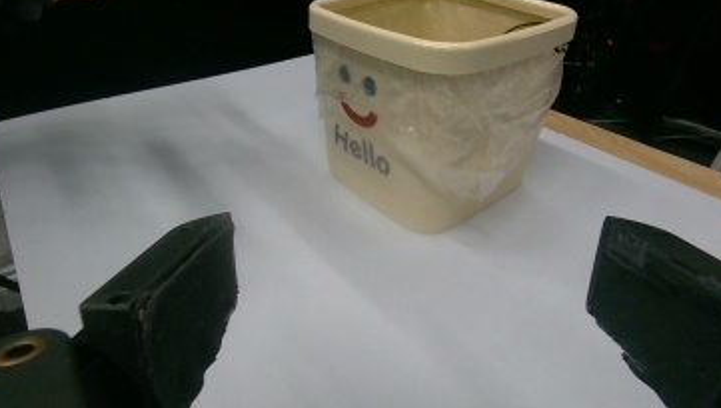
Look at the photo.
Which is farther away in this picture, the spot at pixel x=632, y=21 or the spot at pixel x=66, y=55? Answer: The spot at pixel x=632, y=21.
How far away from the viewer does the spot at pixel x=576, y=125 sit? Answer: 21.7 inches.
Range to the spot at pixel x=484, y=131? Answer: 11.6 inches.
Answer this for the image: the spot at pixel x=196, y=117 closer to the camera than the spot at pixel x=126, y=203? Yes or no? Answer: No.
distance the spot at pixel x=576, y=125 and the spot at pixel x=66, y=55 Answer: 36.9 inches.
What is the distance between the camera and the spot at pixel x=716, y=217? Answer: 14.2 inches.
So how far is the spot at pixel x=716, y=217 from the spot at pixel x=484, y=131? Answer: 9.3 inches.
